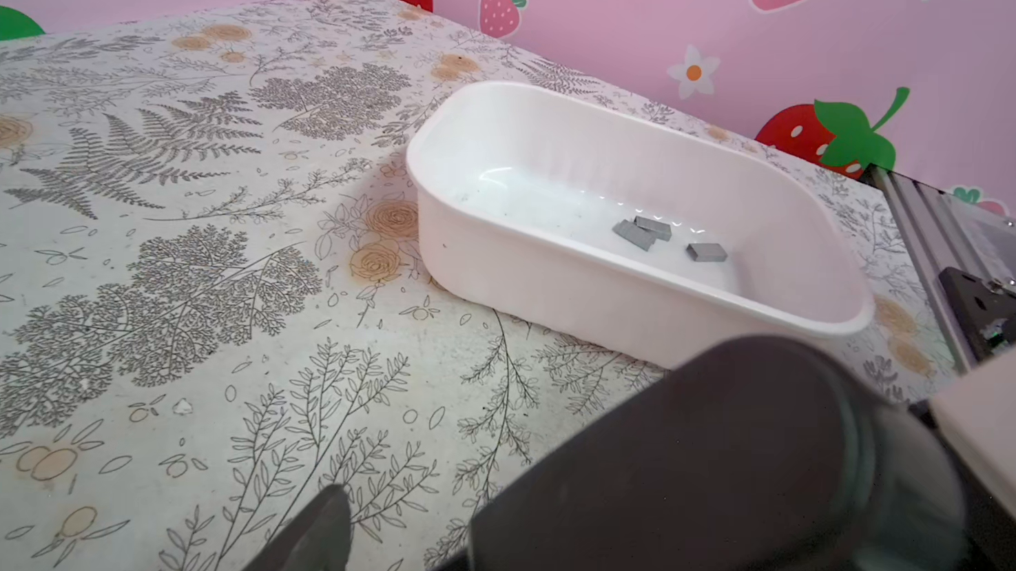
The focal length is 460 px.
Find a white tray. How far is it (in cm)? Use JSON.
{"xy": [532, 167], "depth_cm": 35.0}
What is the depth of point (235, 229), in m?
0.26
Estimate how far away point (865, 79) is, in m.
0.53
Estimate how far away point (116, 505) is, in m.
0.15
